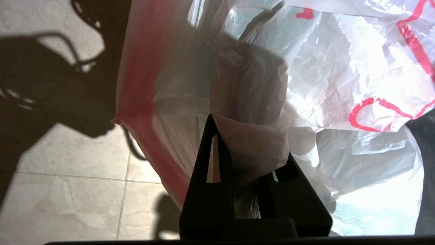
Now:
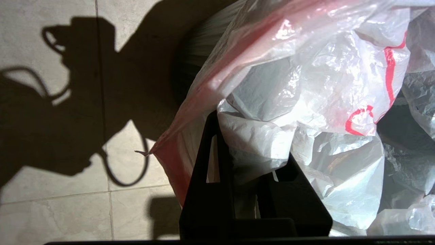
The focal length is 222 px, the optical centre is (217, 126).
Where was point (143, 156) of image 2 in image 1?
hidden
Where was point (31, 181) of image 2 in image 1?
[59, 157]
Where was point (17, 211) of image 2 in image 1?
[41, 182]
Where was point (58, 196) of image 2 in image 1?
[80, 176]
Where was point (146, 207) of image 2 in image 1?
[156, 202]
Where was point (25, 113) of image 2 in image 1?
[68, 94]
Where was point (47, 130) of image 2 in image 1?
[83, 113]
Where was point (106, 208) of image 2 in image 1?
[120, 195]
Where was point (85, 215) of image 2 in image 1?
[99, 198]
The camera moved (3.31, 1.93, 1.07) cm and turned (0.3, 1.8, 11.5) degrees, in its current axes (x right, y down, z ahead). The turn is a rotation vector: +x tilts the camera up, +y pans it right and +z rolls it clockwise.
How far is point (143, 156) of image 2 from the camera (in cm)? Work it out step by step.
In image 1: hidden, so can't triangulate
Depth ≈ 38.3 cm
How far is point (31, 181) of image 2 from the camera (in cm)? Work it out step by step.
In image 1: (59, 157)
Lens distortion: small
Corrected for the turn = (59, 157) rotated by (-0.3, -1.8, -11.5) degrees = (58, 191)
Disparity in x = 58 − 31 = 27 px
Pixels from centre = 58 − 217 = -159 px
Depth = (focal length × move right − pixels from centre × move ahead) ÷ disparity = (222 × 3.31 − (-159) × 1.07) ÷ 27 = (734.82 − (-170.13)) ÷ 27 = 904.95 ÷ 27 = 33.5 cm
